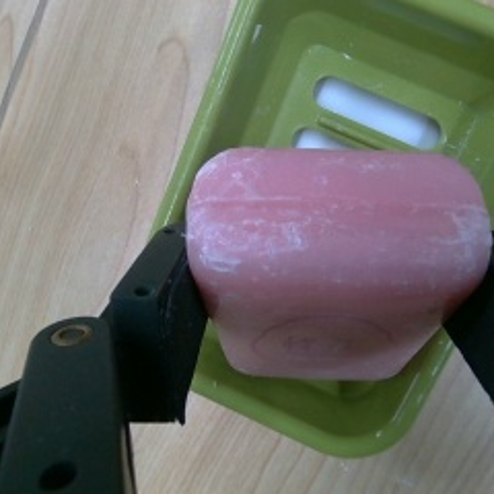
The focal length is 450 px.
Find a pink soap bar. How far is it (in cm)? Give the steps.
Position in the image: (338, 237)
Opposite edges: (191, 262), (485, 267)
Size in the image = sqrt((485 - 191)^2 + (267 - 262)^2) = 294 px
Actual size ≈ 5.3 cm
Depth = focal length * actual size / size in the image = 450 * 5.3 / 294 = 8.1 cm
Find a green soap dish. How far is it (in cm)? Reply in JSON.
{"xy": [445, 58], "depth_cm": 12.2}
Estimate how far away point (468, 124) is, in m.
0.13
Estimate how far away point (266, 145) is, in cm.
14.5
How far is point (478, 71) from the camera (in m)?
0.12
